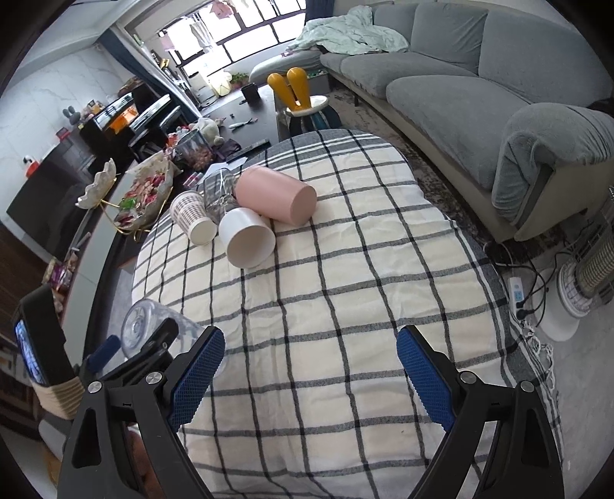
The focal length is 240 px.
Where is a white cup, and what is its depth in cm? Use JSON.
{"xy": [248, 241], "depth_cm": 28.9}
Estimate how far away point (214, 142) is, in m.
0.78
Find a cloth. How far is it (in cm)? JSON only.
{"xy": [310, 323], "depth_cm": 25.6}
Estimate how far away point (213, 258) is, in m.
0.36
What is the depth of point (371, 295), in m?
0.25
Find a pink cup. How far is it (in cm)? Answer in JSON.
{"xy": [273, 194], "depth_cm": 29.8}
